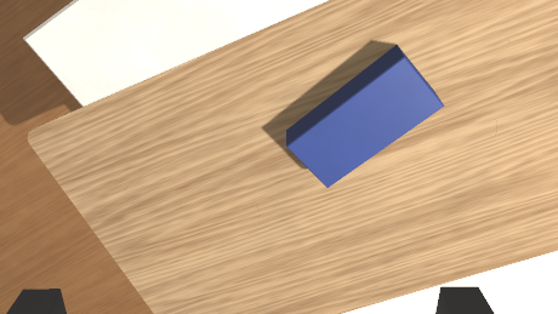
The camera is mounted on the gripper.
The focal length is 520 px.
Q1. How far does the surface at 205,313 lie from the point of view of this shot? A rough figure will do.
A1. 47 centimetres.

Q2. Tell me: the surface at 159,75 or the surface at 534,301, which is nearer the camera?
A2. The surface at 159,75.

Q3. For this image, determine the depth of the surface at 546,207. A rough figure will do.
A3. 40 centimetres.

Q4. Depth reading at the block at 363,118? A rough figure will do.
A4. 34 centimetres.

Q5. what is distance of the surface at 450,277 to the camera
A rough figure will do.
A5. 44 centimetres.

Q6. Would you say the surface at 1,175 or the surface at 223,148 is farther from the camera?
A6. The surface at 1,175.

